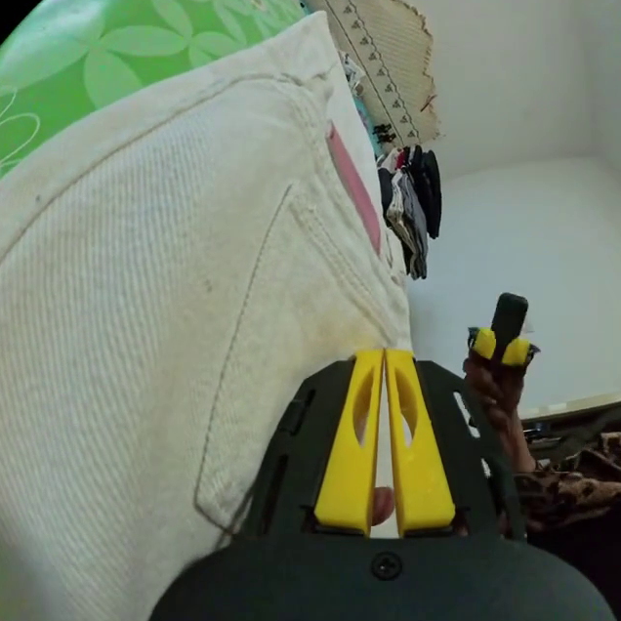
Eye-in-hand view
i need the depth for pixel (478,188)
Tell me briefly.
Looks like 2.21 metres.
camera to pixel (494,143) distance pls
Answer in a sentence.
I'd estimate 2.08 metres.
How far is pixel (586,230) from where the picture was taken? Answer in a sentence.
I'd say 1.38 metres.
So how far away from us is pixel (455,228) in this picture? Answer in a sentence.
I'd estimate 2.11 metres.
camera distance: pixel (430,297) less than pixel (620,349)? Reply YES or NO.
NO
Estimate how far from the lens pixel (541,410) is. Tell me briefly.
Maybe 1.04 metres.
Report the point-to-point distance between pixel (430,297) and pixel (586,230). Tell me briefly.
About 1.44 metres apart.
